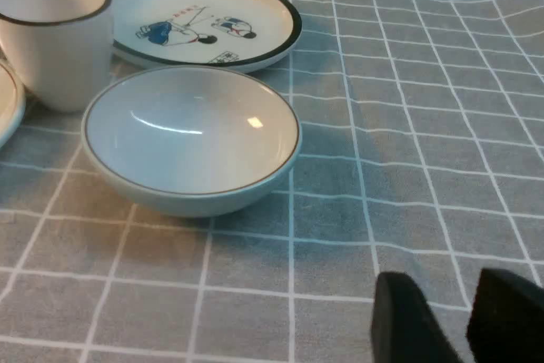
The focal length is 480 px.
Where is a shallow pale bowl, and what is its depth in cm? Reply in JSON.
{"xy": [191, 130], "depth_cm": 33.1}
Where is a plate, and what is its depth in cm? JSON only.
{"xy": [215, 25], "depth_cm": 45.0}
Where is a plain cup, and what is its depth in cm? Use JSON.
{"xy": [58, 64], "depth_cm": 31.0}
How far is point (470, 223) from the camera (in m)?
0.304
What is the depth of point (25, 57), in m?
0.305
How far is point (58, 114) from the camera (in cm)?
34.0
